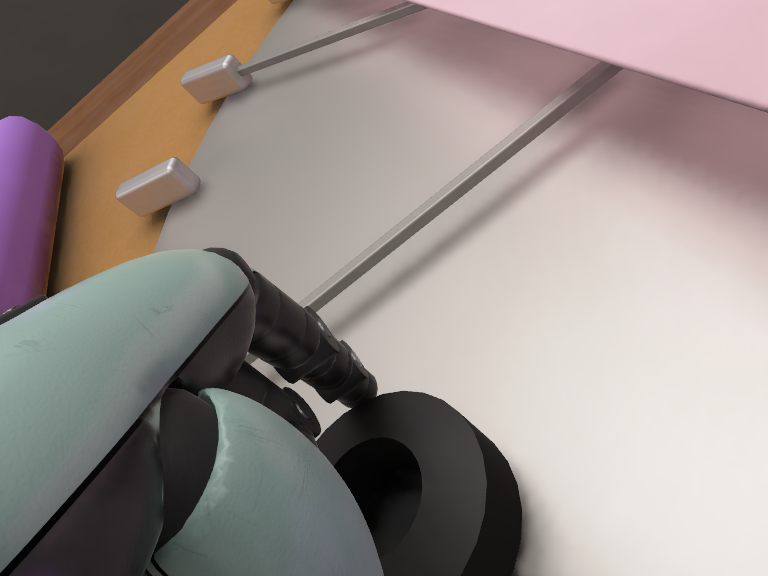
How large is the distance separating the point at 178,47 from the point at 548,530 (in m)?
0.669

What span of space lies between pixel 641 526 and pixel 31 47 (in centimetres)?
280.2

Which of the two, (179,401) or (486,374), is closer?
(179,401)

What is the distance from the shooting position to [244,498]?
8.5cm

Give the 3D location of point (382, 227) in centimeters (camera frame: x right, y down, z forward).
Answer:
(-0.1, -2.8, 30.4)

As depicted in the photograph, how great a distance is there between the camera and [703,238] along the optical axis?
0.676 ft

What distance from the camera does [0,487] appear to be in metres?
0.060

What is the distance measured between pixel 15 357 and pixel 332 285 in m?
0.200

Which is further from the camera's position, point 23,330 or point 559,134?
point 559,134

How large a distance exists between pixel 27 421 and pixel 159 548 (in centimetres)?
2.7

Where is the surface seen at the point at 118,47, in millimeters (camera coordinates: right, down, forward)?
(-1011, -916, 2519)

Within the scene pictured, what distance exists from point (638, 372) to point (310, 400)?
0.421ft

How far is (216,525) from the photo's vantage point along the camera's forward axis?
0.083m

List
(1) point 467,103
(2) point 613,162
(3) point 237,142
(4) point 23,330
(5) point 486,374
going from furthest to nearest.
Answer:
(3) point 237,142
(1) point 467,103
(2) point 613,162
(5) point 486,374
(4) point 23,330

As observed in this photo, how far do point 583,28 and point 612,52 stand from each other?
22 mm

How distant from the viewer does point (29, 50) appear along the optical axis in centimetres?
243.3

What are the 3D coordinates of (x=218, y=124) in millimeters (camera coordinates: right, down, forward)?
(-122, -121, 489)

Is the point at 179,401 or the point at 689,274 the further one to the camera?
the point at 689,274

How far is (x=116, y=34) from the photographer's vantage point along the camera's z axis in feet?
8.173

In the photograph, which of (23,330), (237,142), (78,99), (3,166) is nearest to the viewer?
(23,330)

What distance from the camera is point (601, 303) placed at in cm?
21.4

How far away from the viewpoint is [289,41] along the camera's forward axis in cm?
50.2

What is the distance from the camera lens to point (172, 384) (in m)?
0.094
